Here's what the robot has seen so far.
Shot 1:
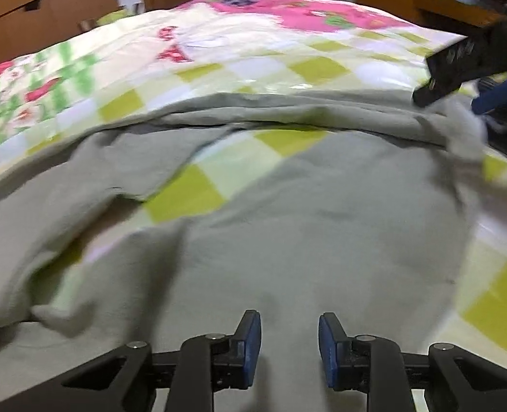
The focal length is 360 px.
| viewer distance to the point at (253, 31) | 596 mm |
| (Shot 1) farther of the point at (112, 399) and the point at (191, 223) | the point at (191, 223) |
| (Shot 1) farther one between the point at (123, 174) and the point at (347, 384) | the point at (123, 174) |
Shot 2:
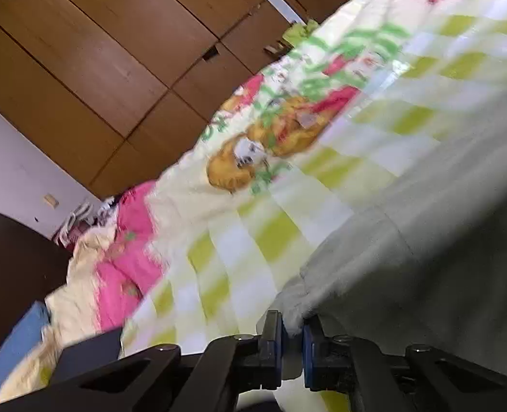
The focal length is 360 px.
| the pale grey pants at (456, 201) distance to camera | 144 mm |
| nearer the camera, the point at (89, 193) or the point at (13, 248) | the point at (13, 248) |
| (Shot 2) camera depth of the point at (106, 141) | 2106 mm |
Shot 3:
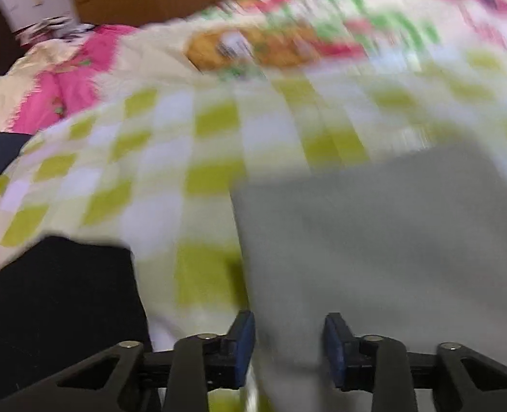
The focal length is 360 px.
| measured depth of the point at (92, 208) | 323 mm |
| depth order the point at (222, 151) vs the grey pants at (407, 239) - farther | the point at (222, 151) |
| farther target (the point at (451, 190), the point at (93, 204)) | the point at (93, 204) |
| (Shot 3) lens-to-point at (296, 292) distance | 155 mm |
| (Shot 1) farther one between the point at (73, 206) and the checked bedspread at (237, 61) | the checked bedspread at (237, 61) |
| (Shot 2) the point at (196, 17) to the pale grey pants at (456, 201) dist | 2169 mm |
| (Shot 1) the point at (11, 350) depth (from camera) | 165 mm |
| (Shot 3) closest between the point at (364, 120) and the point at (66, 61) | the point at (364, 120) |
